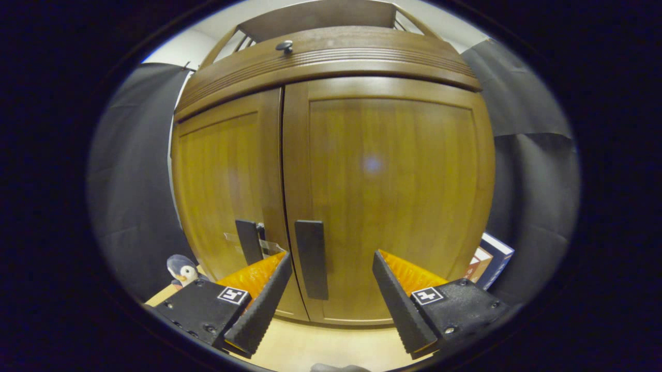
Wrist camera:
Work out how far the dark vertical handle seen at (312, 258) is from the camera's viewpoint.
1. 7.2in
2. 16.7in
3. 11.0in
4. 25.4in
1
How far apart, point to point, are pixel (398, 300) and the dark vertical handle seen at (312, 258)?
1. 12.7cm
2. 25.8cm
1
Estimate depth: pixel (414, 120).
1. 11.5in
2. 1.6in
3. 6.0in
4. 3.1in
3
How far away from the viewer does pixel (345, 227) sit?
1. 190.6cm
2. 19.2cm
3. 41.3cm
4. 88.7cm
2
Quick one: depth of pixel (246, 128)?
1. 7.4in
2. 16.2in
1
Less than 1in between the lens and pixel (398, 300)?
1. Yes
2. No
2
